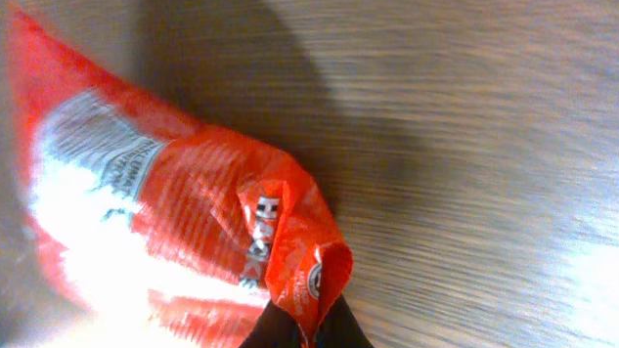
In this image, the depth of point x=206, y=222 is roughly 9.3 cm.
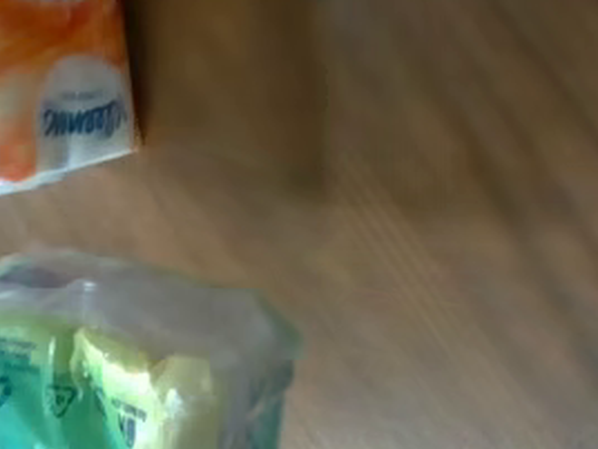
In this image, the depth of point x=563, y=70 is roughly 14.8 cm.
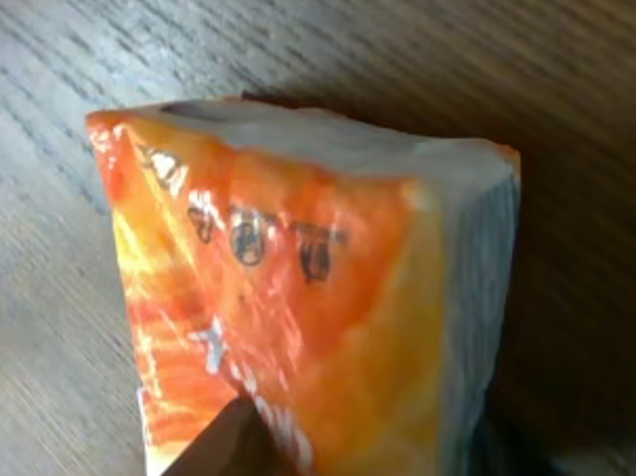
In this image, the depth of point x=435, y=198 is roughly 6.7 cm.
